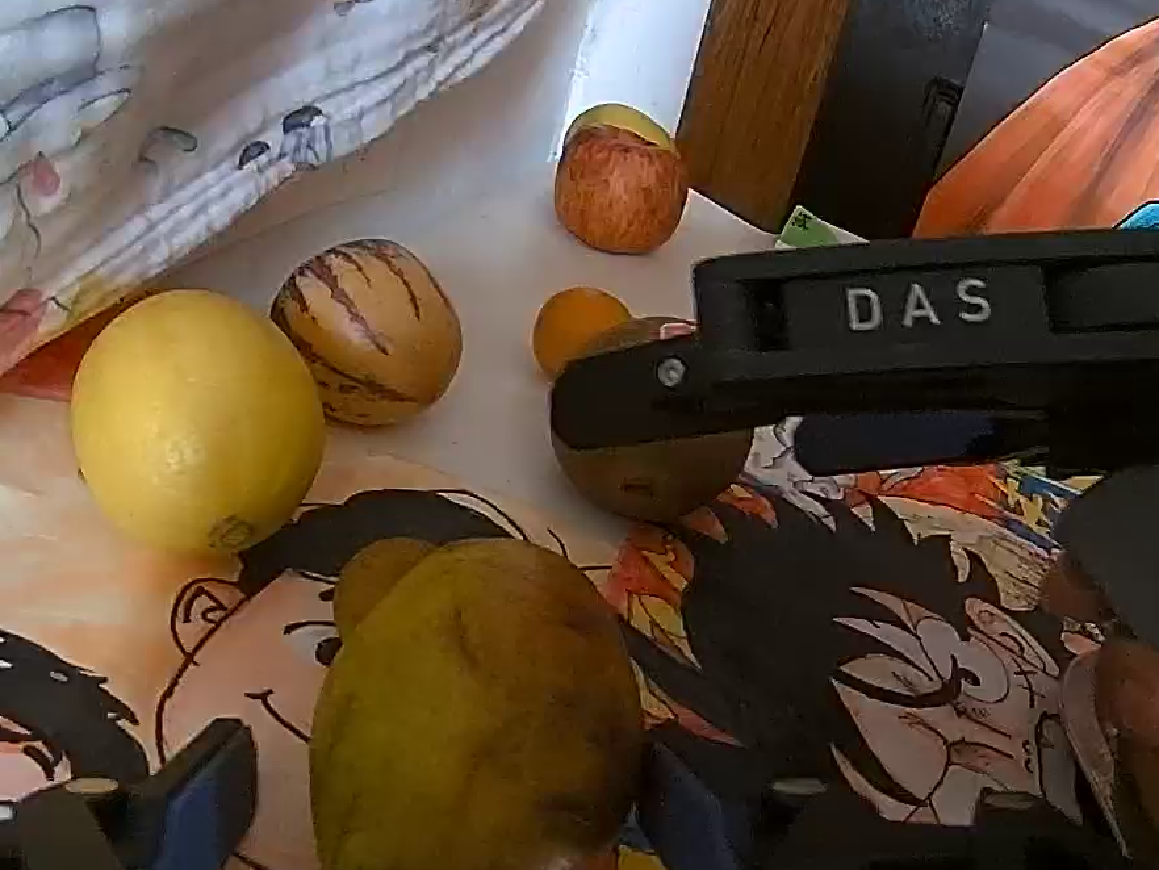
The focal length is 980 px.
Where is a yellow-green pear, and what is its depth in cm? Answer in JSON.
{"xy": [473, 765], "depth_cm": 11.8}
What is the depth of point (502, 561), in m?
0.140
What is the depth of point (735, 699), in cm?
20.7
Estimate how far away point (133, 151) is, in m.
0.188
